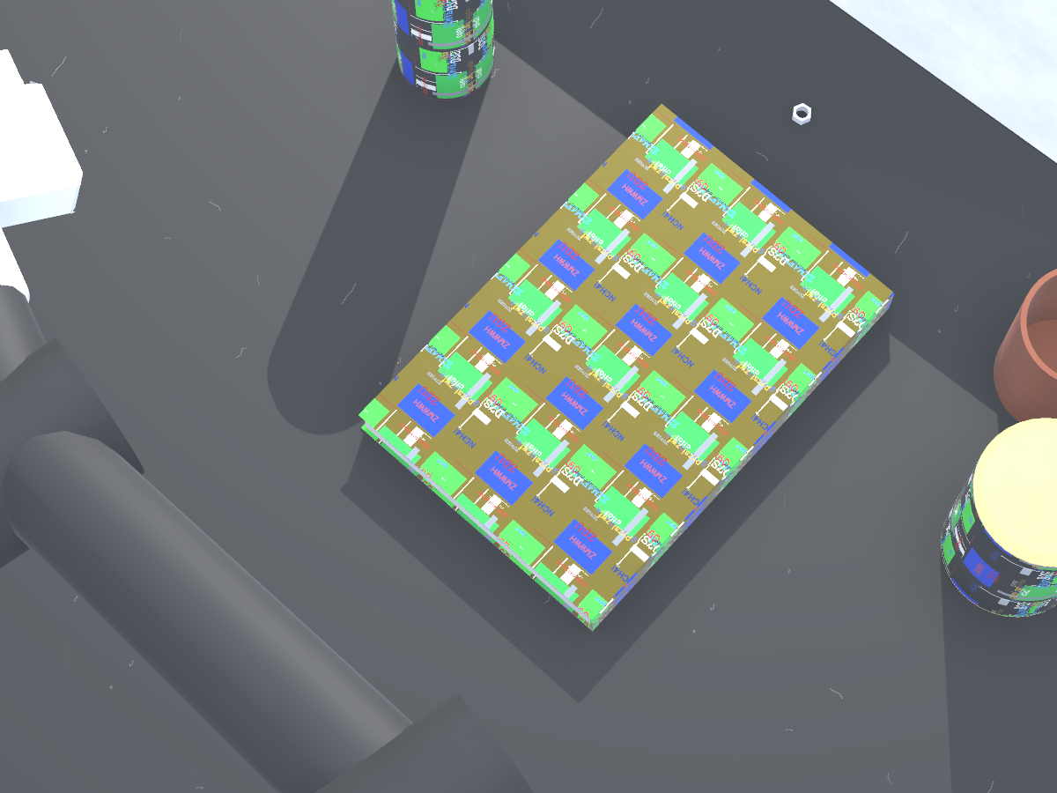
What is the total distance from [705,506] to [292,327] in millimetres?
240

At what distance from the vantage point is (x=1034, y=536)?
3.929 ft

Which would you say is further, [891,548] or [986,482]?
[891,548]

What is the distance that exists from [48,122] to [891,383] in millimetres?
468

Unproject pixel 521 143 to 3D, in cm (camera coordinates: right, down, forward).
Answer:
(-0.4, -13.8, 138.2)

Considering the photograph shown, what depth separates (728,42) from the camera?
55.16 inches

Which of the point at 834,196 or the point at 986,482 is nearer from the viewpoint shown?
the point at 986,482

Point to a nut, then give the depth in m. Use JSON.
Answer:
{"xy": [803, 108], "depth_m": 1.385}

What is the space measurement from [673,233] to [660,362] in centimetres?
7.3

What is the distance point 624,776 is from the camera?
1272 millimetres

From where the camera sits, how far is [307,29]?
4.606 ft

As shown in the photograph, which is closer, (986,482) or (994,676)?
(986,482)

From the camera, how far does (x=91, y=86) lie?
54.85 inches

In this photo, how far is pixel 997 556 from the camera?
1.22 metres

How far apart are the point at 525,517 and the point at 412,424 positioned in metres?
0.08

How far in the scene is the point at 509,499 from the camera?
1.29m

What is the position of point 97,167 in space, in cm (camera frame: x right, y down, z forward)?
(-23.5, -12.4, 137.8)

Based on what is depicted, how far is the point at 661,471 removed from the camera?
129.9 centimetres
